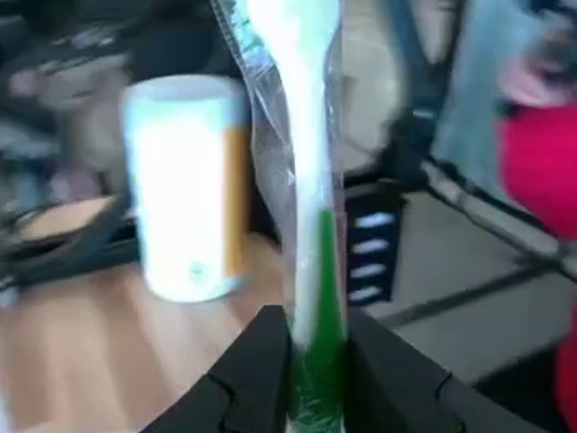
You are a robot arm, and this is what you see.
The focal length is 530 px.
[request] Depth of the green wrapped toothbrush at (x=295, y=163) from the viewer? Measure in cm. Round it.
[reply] 10 centimeters.
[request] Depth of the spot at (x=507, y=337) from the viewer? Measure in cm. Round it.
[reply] 179 centimeters.
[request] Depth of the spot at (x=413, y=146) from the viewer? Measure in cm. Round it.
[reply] 74 centimeters.
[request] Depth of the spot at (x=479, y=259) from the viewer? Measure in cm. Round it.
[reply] 221 centimeters.
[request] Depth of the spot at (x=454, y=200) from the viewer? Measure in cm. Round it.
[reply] 259 centimeters.
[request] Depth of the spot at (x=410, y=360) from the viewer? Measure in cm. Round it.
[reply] 8 centimeters.
